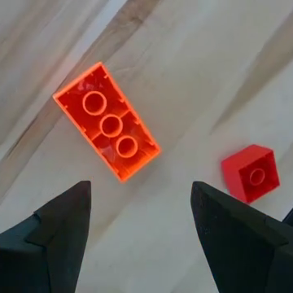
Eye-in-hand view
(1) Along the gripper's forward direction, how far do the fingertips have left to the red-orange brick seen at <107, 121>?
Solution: 0.053 m
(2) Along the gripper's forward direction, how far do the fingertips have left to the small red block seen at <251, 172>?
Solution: 0.075 m
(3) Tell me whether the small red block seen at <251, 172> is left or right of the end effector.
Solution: right
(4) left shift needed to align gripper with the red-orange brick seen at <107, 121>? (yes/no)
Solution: yes
